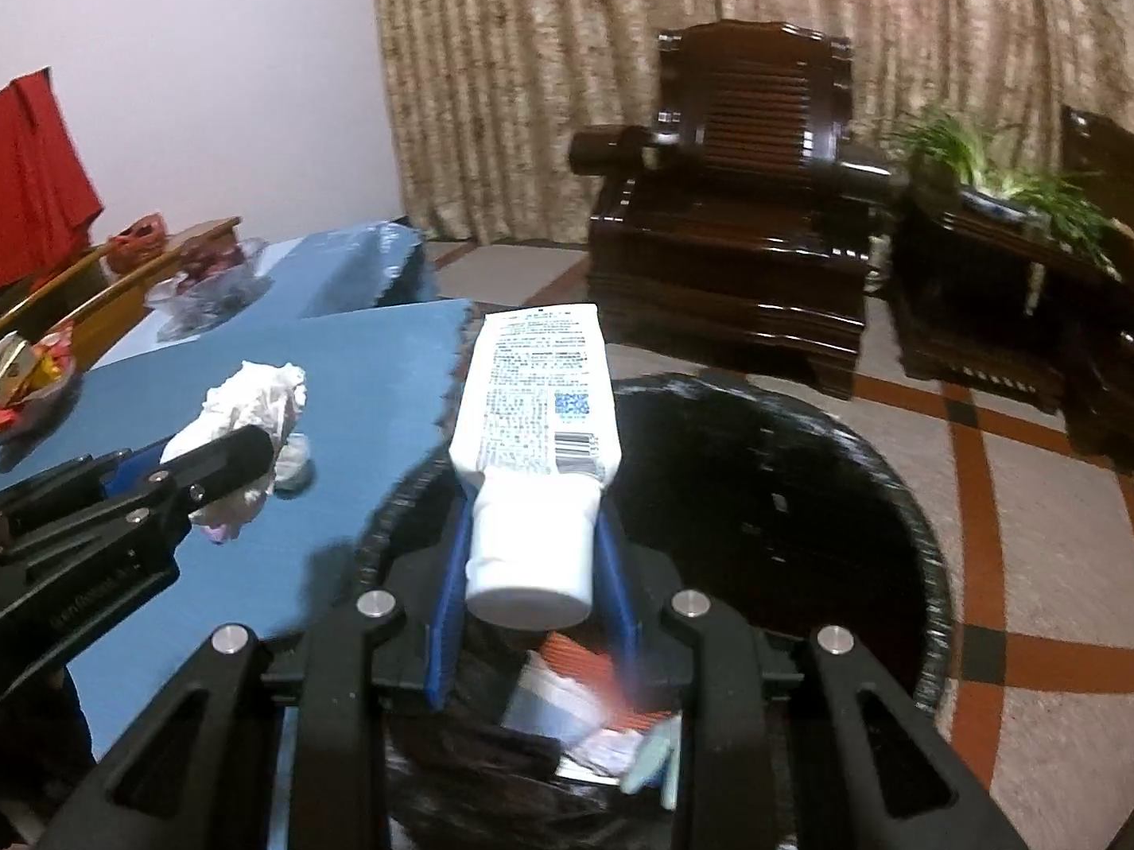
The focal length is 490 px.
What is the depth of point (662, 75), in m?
1.397
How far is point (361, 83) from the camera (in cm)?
205.1
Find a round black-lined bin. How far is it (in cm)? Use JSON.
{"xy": [776, 514], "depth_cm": 30.9}
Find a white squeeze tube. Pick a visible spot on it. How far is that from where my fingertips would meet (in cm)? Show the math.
Where the fingertips would meet: at (537, 528), depth ≈ 12.9 cm
White squeeze tube: at (537, 442), depth ≈ 13.0 cm
Ahead = object depth - fingertip depth = 13.0 - 12.9 = 0.1 cm
Right of the fingertips ≈ 0.0 cm
Down from the fingertips ≈ -2.4 cm
Total distance = √(ahead² + right² + down²) = √(0.1² + 0.0² + (-2.4)²) = 2.4 cm
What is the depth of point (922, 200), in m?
1.000
